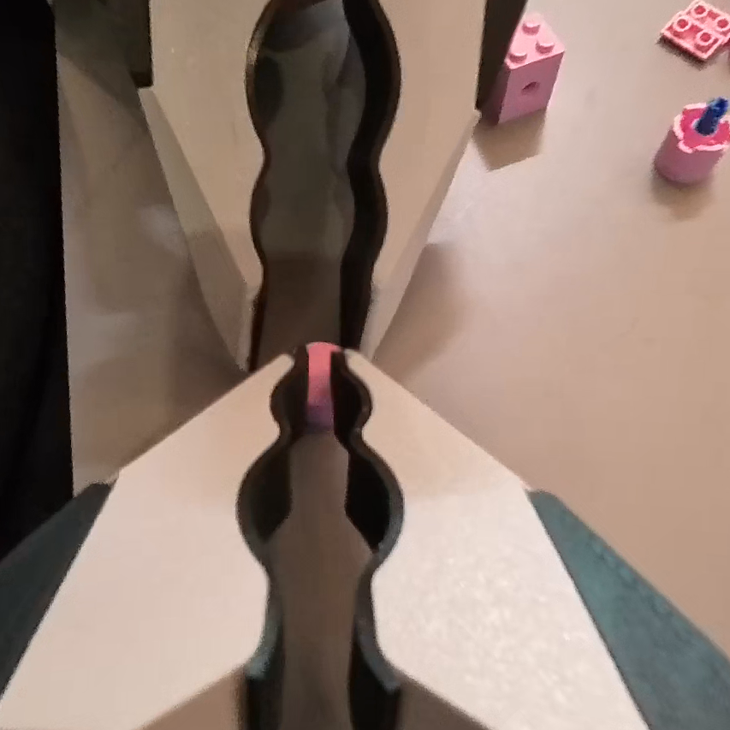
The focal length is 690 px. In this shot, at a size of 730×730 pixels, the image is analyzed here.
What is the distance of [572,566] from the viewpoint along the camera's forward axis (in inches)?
3.25

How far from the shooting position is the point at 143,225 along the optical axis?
0.194 meters

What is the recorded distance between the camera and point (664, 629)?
7.5cm

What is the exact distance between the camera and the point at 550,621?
0.246ft

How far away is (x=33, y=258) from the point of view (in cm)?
19.2

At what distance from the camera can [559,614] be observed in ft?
0.248
